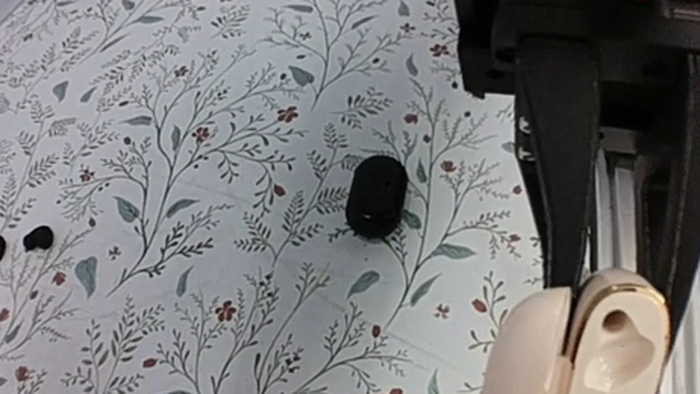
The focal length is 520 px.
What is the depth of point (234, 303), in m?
0.330
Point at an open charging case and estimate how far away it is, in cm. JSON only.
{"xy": [612, 373], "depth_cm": 10.2}
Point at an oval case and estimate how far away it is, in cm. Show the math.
Location: (378, 197)
Opposite edges: (369, 239), (384, 155)
Apparent span = √((384 - 369)² + (239 - 155)²) = 85 px
True span ≈ 6.3 cm
Distance from the camera = focal length · true span / apparent span = 520 · 6.3 / 85 = 38.5 cm
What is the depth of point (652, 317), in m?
0.099
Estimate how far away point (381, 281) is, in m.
0.342
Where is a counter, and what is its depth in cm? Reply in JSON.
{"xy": [196, 55], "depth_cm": 48.2}
